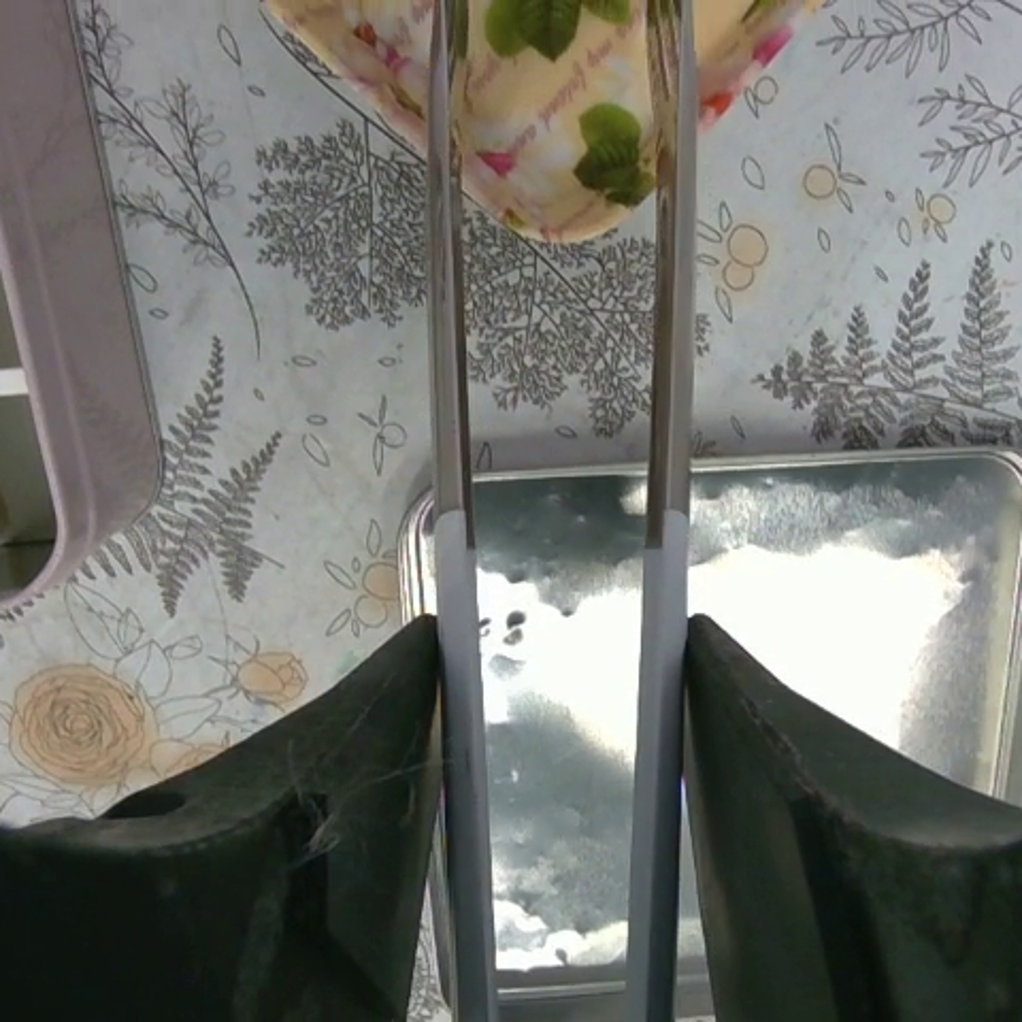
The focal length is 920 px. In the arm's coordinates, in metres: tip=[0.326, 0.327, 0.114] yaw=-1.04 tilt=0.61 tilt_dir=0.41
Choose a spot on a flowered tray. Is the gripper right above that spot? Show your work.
Flowered tray: pixel (554, 94)
Going straight down, the gripper lands at: (532, 485)
Gap right in the image ~ 0.007 m
Gap up in the image ~ 0.098 m
Image right, in the arm's axes = (cos(yaw), sin(yaw)) = (cos(-1.04), sin(-1.04)) = (0.506, -0.862)
Image up, in the arm's axes = (-sin(yaw), cos(yaw)) = (0.862, 0.506)
Move = gap right * image right + gap up * image up = 0.007 * (0.506, -0.862) + 0.098 * (0.862, 0.506) = (0.088, 0.044) m
Goal = tip + move = (0.326, 0.327) + (0.088, 0.044) = (0.414, 0.371) m
Distance to move = sqrt(0.088**2 + 0.044**2) = 0.098 m
Lined up (within 0.02 m)? 0.098 >= 0.02, so no
